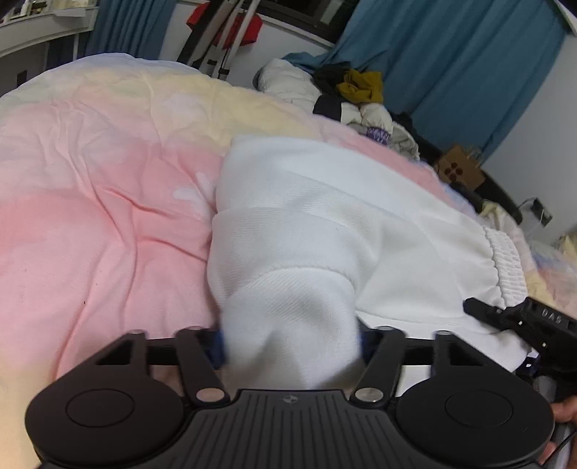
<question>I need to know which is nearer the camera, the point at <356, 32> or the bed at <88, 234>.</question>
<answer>bed at <88, 234></answer>
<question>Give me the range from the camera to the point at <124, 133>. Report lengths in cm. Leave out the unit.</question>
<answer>29</answer>
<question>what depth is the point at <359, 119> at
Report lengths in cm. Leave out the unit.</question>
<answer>113</answer>
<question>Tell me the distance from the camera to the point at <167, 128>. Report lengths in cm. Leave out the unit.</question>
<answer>34</answer>
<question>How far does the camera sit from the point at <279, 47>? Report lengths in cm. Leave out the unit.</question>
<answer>134</answer>
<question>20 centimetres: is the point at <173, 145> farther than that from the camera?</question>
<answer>Yes</answer>
